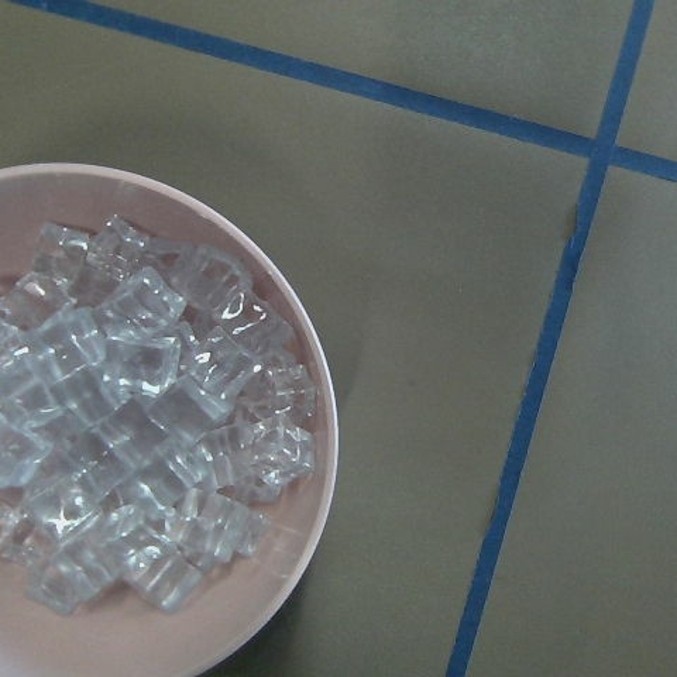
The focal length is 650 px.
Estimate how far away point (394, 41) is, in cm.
32.8
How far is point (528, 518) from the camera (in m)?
0.34
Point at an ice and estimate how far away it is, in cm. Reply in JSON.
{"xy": [143, 366], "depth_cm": 27.3}
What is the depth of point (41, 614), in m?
0.28
